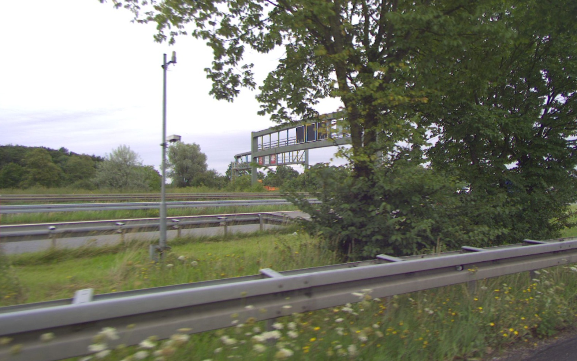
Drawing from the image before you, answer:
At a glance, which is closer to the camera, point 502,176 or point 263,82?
point 263,82

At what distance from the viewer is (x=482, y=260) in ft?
12.8

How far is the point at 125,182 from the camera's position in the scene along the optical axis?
35.0 metres

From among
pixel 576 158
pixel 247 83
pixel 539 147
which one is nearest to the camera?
pixel 247 83

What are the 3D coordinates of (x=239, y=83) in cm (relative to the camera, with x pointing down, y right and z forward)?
(-190, -99, 739)

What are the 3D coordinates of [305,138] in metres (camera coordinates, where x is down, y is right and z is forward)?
(-4.29, 1.82, 38.57)

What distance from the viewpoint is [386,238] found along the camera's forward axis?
4.81m

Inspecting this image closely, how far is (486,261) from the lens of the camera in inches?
155

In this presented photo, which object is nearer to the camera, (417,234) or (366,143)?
(417,234)

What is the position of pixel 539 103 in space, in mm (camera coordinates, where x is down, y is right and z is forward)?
(-1826, 6244, 8539)

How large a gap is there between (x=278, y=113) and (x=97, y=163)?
33.3 meters

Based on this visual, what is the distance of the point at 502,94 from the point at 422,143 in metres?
7.34

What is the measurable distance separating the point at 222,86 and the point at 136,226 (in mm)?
4118

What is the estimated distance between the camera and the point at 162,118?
7031 millimetres

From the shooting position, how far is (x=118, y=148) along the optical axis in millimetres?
35690

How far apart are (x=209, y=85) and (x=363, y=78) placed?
3.24 m

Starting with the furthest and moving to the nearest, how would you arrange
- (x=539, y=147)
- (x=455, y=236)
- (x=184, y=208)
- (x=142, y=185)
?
(x=142, y=185) > (x=184, y=208) > (x=539, y=147) > (x=455, y=236)

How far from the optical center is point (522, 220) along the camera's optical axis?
8.99m

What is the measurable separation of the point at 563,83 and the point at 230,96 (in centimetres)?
1017

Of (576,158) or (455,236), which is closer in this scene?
(455,236)

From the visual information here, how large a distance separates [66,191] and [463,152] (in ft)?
102

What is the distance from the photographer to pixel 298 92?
6564 millimetres

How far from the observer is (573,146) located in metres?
10.3
